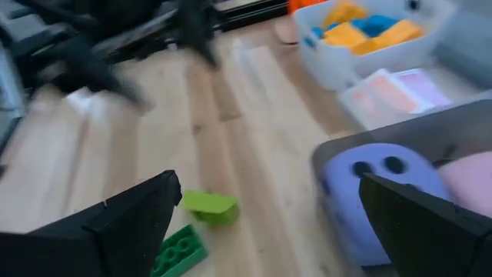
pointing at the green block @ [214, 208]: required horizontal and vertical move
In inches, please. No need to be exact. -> left by 2 inches and down by 4 inches
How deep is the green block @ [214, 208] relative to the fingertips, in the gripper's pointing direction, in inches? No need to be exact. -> approx. 5 inches
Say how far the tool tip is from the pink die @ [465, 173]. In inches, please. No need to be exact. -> approx. 7 inches
